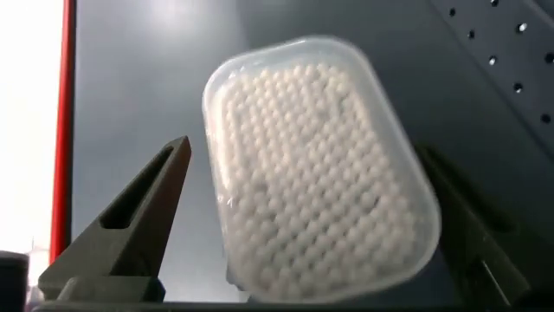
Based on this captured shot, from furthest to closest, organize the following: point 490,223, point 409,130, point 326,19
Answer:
1. point 326,19
2. point 409,130
3. point 490,223

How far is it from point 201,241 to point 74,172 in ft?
0.321

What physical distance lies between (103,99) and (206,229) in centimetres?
12.7

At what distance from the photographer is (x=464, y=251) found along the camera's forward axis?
84 millimetres

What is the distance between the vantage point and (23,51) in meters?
0.242

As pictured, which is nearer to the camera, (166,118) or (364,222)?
(364,222)

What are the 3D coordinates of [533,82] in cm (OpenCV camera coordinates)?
(15.2, -4.4, 17.0)

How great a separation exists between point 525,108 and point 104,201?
0.265 meters

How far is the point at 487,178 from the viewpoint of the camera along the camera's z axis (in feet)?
0.548

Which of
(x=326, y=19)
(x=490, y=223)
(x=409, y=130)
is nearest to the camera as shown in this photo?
(x=490, y=223)

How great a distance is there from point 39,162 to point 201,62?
5.21 inches

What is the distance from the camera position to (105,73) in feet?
0.711

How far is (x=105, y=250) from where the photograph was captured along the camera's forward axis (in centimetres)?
7.3

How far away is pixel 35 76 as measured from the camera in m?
0.231

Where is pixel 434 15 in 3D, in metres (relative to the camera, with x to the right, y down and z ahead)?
(0.124, -0.112, 0.225)

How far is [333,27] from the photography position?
0.224 m

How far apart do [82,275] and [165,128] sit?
138mm

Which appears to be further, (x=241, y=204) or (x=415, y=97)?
(x=415, y=97)

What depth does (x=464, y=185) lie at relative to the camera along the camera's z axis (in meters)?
0.092

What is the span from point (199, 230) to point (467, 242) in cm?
12.9

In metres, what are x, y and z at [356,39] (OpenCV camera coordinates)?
(0.060, -0.090, 0.218)

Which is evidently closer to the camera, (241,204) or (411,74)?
(241,204)

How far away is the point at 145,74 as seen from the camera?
0.214 meters
